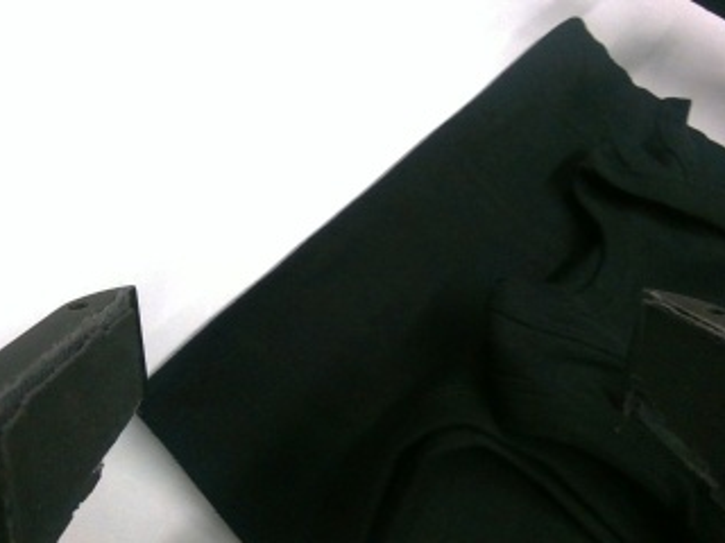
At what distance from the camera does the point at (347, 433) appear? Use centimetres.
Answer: 16.4 centimetres.
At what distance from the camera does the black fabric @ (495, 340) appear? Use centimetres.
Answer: 15.8 centimetres.
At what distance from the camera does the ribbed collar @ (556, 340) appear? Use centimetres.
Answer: 16.3 centimetres.
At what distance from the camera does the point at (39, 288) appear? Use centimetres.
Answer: 16.2 centimetres.
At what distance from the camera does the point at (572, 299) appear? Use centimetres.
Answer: 18.9 centimetres.
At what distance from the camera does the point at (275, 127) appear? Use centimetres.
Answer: 23.3 centimetres.
